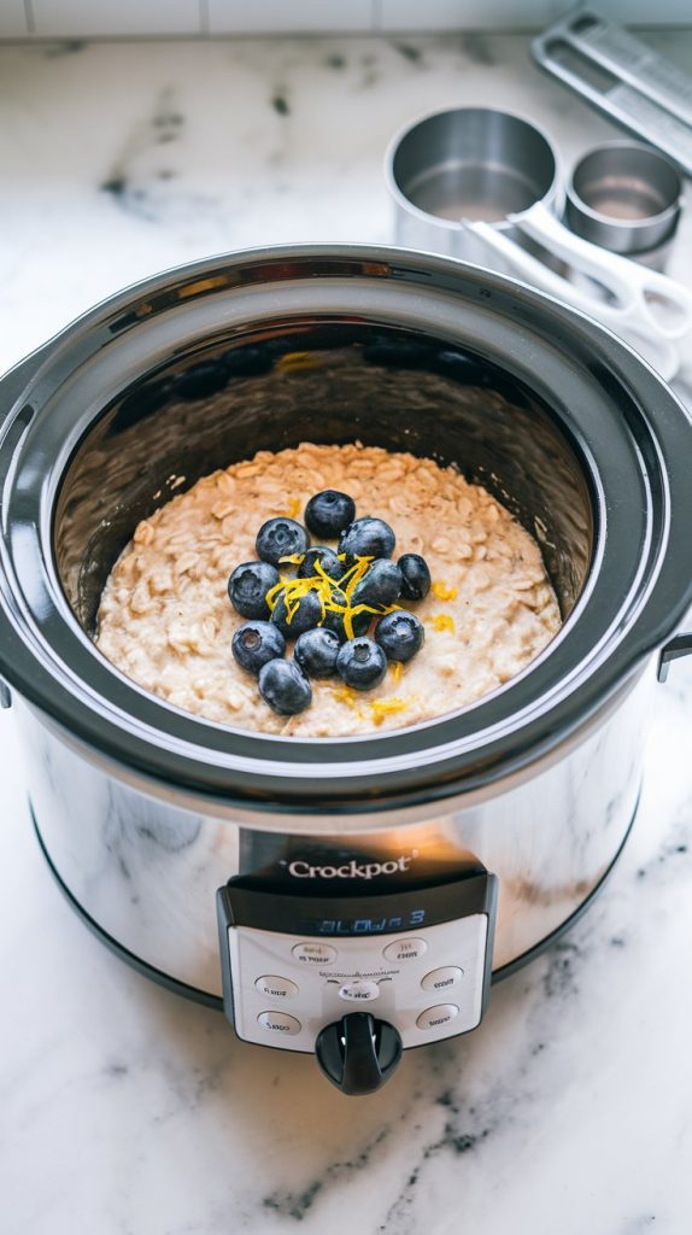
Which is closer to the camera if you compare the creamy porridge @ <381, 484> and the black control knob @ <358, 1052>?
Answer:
The black control knob is in front.
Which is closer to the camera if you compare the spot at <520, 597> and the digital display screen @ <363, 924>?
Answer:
The digital display screen @ <363, 924> is in front.
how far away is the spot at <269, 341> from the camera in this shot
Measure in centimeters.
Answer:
Roughly 91.6 centimeters.
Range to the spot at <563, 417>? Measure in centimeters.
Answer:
Roughly 85.9 centimeters.
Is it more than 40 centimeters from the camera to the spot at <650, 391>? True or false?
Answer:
true
